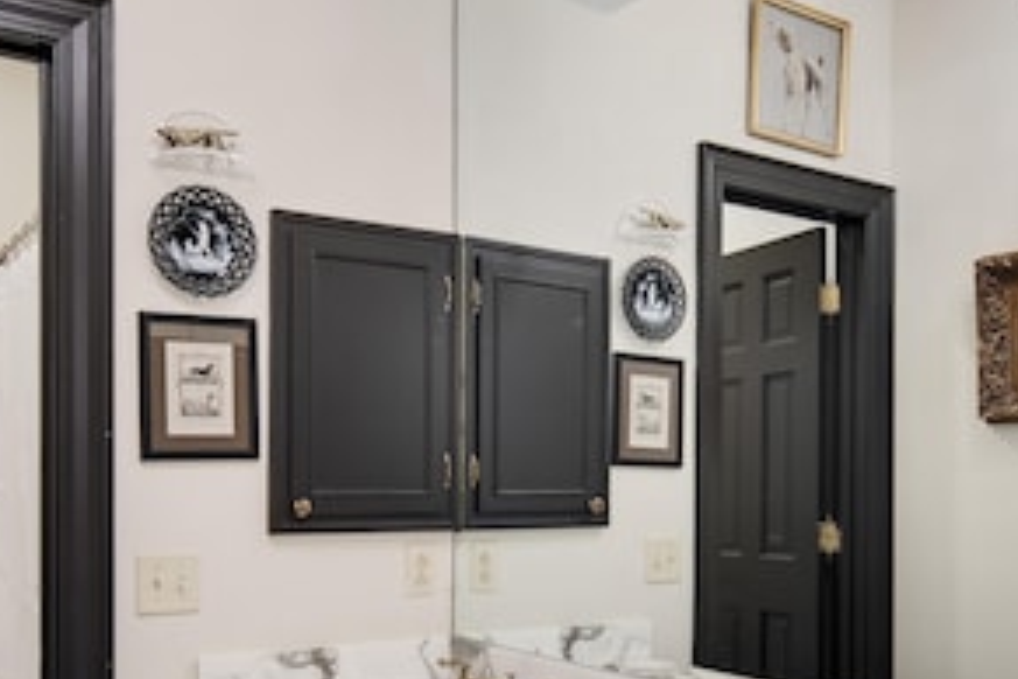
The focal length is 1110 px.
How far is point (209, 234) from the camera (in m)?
2.281
